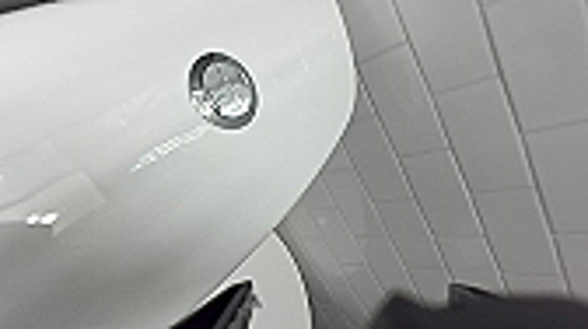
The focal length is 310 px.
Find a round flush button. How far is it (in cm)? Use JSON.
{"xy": [222, 89], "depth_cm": 23.1}
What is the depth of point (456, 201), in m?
0.456
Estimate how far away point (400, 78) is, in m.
0.405
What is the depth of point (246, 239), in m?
0.241
